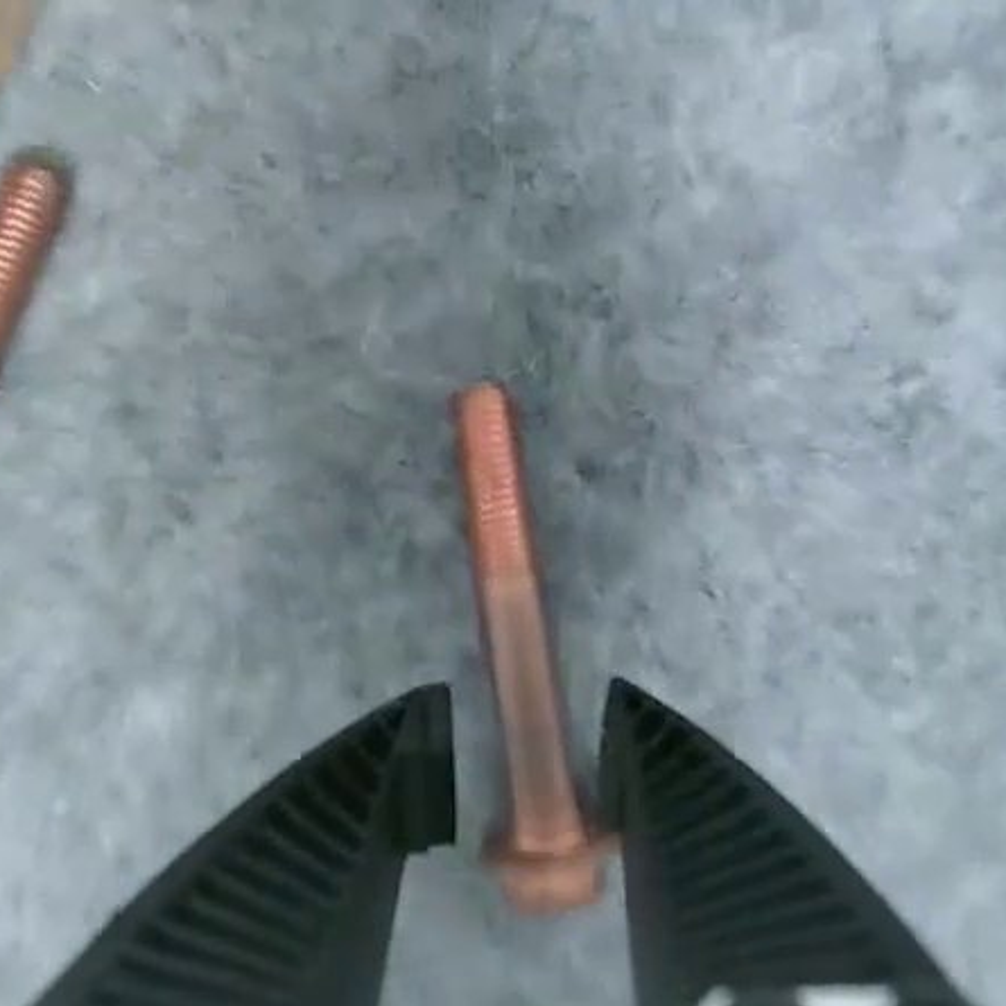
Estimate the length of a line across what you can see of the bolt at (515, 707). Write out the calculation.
True size ≈ 6.7 cm
Edge pixels: (457, 449), (561, 910)
Size in pixels = √((561 − 457)² + (910 − 449)²) = 473 px
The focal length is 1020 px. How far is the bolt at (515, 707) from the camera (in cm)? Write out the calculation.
Distance = focal length × true size ÷ size in pixels = 1020 × 6.7 ÷ 473 = 14.4 cm
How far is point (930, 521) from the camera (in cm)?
15.2
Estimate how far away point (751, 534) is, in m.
0.153
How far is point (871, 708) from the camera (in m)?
0.155
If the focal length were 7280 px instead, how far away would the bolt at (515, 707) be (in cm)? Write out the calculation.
Distance = focal length × true size ÷ size in pixels = 7280 × 6.7 ÷ 473 = 103.1 cm
